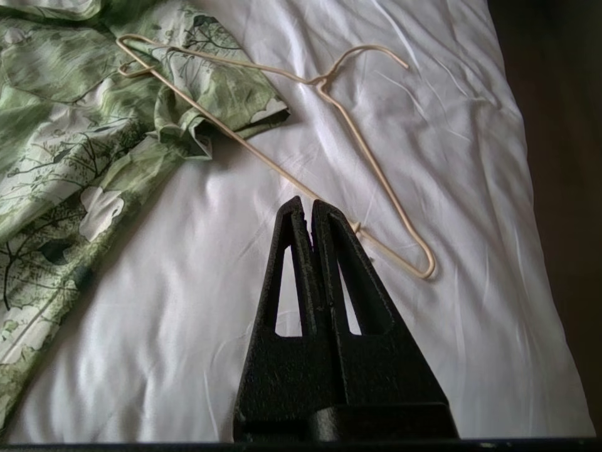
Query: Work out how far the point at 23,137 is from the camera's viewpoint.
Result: That's 0.355 m.
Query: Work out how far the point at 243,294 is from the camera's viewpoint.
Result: That's 0.303 m.
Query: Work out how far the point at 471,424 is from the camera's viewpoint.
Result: That's 0.277 m.
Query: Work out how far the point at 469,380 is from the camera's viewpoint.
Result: That's 0.290 m.
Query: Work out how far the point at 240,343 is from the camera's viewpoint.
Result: That's 0.288 m.
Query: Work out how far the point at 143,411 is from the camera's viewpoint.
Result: That's 0.264 m.
